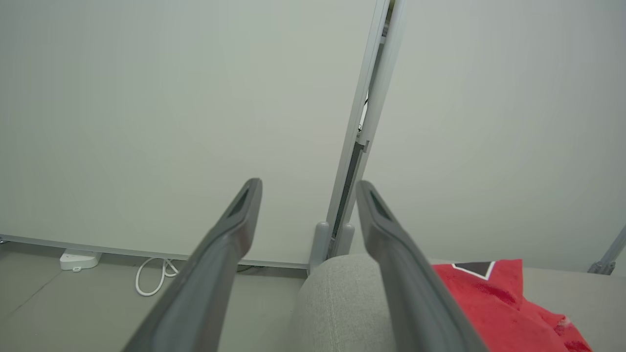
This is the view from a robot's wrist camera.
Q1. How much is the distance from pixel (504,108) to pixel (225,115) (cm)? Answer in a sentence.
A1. Measured in 3D, the distance from pixel (504,108) to pixel (225,115) is 72.3cm.

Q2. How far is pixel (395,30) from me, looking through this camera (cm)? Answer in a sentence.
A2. Looking through the camera, pixel (395,30) is about 53.3cm away.

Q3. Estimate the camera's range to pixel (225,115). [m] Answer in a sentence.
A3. The camera is separated from pixel (225,115) by 0.573m.

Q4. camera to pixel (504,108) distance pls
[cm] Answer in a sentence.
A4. Looking through the camera, pixel (504,108) is about 61.8cm away.

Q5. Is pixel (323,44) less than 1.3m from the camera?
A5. yes

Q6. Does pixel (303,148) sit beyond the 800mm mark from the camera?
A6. no

